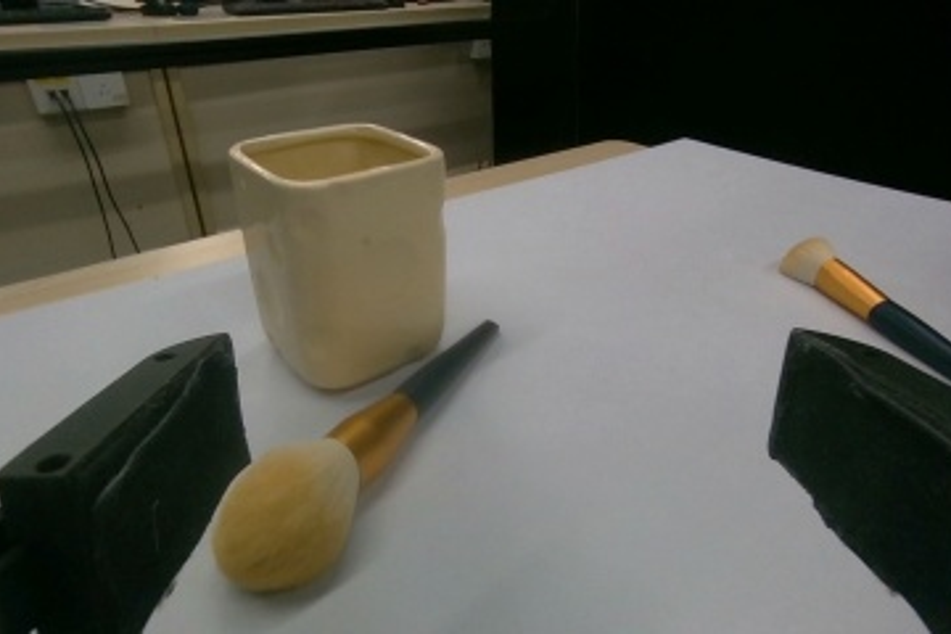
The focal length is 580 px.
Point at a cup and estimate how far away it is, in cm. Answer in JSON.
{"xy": [342, 183], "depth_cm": 22.9}
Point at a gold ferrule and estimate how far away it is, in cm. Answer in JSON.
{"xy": [373, 431], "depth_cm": 23.0}
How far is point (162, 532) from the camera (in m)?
0.07
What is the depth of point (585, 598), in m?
0.19
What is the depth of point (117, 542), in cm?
6.2
